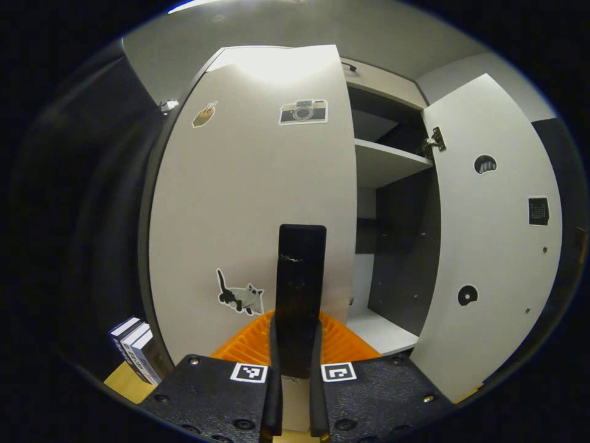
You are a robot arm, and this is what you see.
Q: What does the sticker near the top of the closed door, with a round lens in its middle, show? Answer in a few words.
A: A camera
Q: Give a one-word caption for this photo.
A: Cabinet
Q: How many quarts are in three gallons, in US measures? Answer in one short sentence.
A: There are 12 quarts in three US gallons.
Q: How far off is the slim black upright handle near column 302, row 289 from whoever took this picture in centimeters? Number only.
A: 12.5
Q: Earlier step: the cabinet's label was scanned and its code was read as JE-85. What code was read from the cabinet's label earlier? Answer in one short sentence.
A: The code read from the cabinet's label was JE-85.
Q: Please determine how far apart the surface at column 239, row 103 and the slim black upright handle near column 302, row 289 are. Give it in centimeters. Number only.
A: 25.9
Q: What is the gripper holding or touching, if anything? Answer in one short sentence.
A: The gripper is at a black upright handle on the cabinet door.
